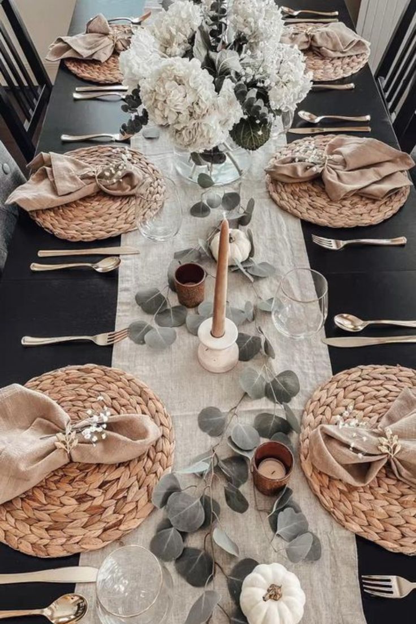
Prompt: So how far away from us is the knotted napkin at (x=73, y=181) in this picture?
(a) 1.3m
(b) 3.2m
(c) 0.8m
(d) 2.0m
Response: (d) 2.0m

Prompt: hey which is further back, the round woven placemat at (x=323, y=205) or the tan taper candle at (x=221, y=282)
(a) the tan taper candle
(b) the round woven placemat
Response: (b) the round woven placemat

Prompt: For my depth test, please say which of the gold spoon at (x=95, y=265) and the point at (x=14, y=530) is the farther object.
(a) the gold spoon at (x=95, y=265)
(b) the point at (x=14, y=530)
Response: (a) the gold spoon at (x=95, y=265)

Prompt: At what distance from the camera does the gold knife at (x=89, y=252) appear?
(a) 2.0m
(b) 2.8m
Response: (a) 2.0m

Prompt: Need depth of the gold fork at (x=65, y=339) from the camera.
(a) 1.1m
(b) 3.0m
(c) 0.7m
(d) 1.8m
Response: (d) 1.8m

